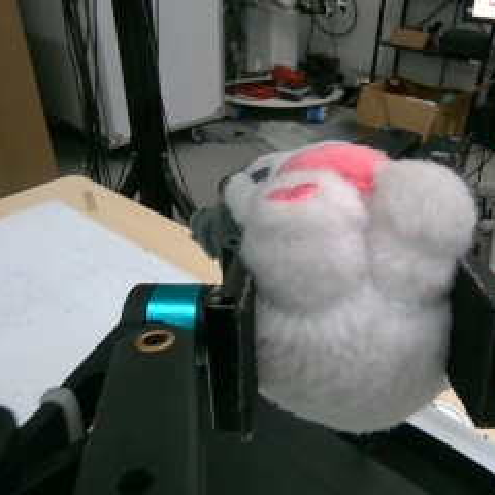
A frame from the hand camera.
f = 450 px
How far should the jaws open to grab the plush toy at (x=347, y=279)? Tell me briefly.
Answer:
Maybe 1.7in.
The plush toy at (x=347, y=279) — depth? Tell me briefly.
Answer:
The plush toy at (x=347, y=279) sits about 3.4in away.
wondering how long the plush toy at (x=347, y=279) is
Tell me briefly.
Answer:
Maybe 2.5in.
